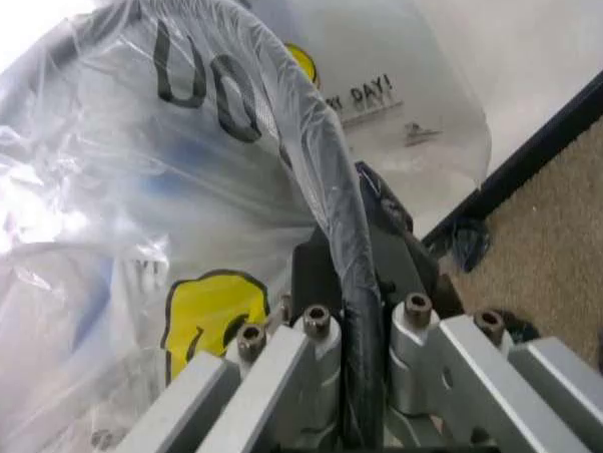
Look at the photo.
Query: In three-dimensional space, how far apart are the spot at (431, 216) and the spot at (400, 304)?
Result: 45.1cm
Query: Camera distance of the spot at (149, 98)?
Result: 15.9cm
Query: Depth of the spot at (546, 54) from the viewer?
Result: 38.4cm
Query: How far does the camera sit from the spot at (331, 256)?
Result: 11.3cm
Query: Of the spot at (22, 14) and the spot at (375, 382), which sits deeper in the scene?
Result: The spot at (22, 14)
